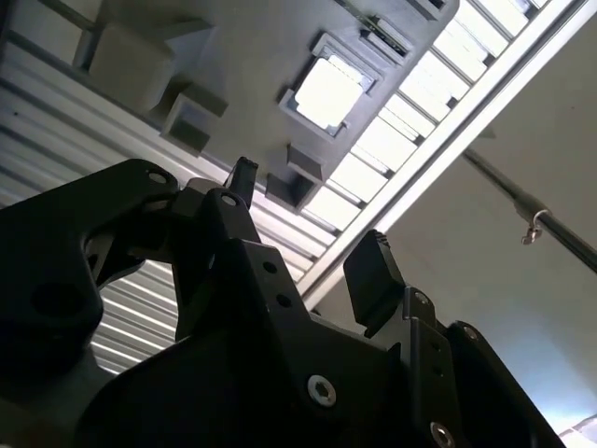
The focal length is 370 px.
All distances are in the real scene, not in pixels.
The distance from pixel (185, 19) to pixel (276, 188) is 5.7 inches.
The nearer to the camera, of pixel (276, 188) and pixel (585, 164), is pixel (276, 188).
Pixel (47, 248) sits 2.6 inches from the camera.
In camera coordinates, pixel (227, 226) has a depth of 3.7 inches.
Pixel (476, 175) is at a depth of 48.2 inches.
In camera coordinates, pixel (185, 19) has a depth of 10.6 inches.
Pixel (476, 175) and pixel (227, 226) sit about 51.0 inches from each other.
